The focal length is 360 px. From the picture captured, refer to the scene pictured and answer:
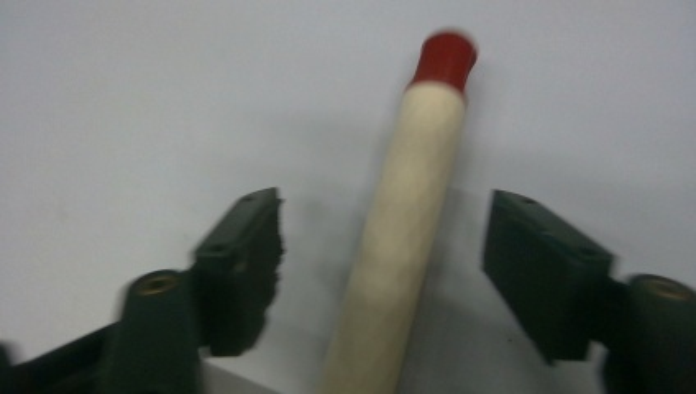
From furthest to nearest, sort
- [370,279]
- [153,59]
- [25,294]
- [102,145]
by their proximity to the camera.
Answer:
[153,59] → [102,145] → [25,294] → [370,279]

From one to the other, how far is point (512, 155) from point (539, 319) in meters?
0.076

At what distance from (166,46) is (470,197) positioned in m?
0.165

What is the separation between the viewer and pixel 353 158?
0.455 feet

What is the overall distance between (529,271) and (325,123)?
0.098 m

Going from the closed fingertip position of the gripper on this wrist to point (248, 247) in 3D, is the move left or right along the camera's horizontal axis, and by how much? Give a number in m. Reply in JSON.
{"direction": "left", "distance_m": 0.028}

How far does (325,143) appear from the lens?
0.143 metres

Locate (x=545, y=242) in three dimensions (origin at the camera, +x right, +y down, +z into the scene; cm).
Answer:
(3.9, 0.9, 7.0)

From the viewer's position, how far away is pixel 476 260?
117 millimetres

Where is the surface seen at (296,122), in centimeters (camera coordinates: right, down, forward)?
(-2.1, -3.1, 15.0)

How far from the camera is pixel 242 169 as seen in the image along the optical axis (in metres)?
0.143

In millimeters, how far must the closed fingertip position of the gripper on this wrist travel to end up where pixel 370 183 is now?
24

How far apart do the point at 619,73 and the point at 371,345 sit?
0.145 m

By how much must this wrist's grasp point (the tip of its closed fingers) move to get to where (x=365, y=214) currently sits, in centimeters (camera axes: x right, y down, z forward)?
(-0.3, 0.0, 1.6)

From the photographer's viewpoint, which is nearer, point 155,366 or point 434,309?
point 155,366

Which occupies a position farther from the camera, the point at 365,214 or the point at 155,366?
the point at 365,214

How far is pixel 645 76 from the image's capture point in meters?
0.139

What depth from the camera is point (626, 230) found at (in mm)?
115

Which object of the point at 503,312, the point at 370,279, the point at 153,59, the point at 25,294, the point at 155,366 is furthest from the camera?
the point at 153,59

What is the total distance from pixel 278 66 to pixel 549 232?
136 millimetres

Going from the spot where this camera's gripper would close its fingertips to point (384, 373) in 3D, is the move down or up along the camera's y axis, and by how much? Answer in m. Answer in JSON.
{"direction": "down", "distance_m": 0.033}

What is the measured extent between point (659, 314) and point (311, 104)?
0.130 m

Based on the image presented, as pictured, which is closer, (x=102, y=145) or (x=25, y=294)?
(x=25, y=294)

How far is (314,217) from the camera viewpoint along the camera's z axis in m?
0.130

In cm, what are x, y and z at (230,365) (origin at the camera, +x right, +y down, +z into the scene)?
(-3.7, 5.3, 11.1)

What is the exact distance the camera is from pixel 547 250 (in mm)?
69

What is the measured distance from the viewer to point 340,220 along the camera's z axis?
0.128 metres
